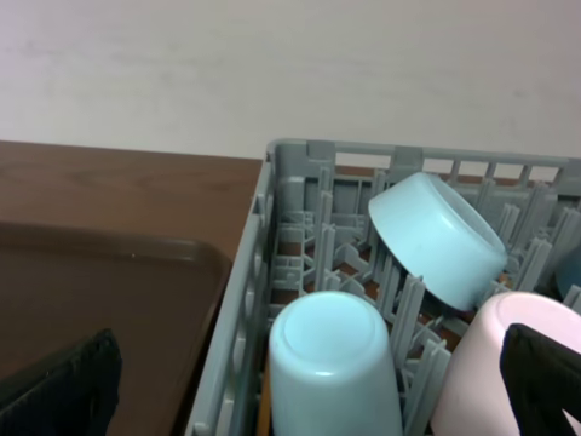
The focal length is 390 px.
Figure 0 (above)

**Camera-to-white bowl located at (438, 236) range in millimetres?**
270 mm or so.

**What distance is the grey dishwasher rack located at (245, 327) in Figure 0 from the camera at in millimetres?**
Roughly 222 mm.

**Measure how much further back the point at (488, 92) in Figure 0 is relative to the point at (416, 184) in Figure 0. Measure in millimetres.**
The point at (488, 92) in Figure 0 is 241 mm farther back.

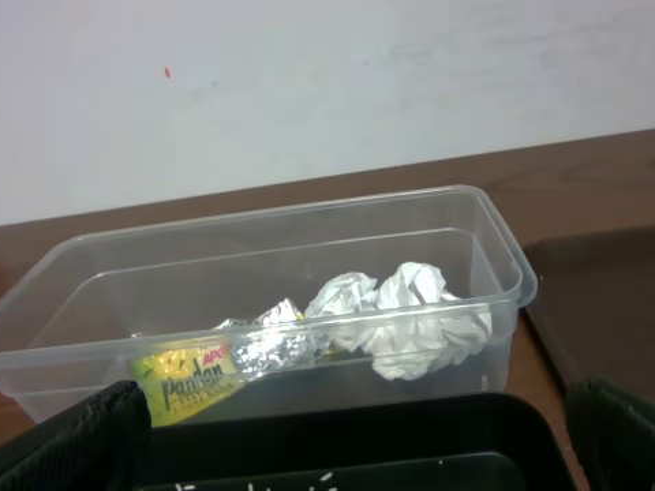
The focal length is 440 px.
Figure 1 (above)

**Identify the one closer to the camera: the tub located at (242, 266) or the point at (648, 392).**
The point at (648, 392).

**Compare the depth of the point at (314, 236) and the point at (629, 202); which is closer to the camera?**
The nearer one is the point at (314, 236).

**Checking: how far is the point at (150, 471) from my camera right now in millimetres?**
The depth is 265 mm.

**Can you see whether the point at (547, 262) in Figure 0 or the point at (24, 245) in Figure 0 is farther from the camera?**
That would be the point at (24, 245) in Figure 0.

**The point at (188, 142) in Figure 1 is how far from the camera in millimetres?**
598 mm.

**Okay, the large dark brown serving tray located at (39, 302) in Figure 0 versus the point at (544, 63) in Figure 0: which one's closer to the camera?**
It looks like the large dark brown serving tray located at (39, 302) in Figure 0 is nearer.

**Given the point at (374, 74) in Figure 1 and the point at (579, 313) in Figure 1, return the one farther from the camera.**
The more distant is the point at (374, 74) in Figure 1.

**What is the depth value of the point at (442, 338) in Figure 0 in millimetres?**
The point at (442, 338) in Figure 0 sits about 312 mm away.

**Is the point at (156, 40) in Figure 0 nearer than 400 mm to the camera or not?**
no

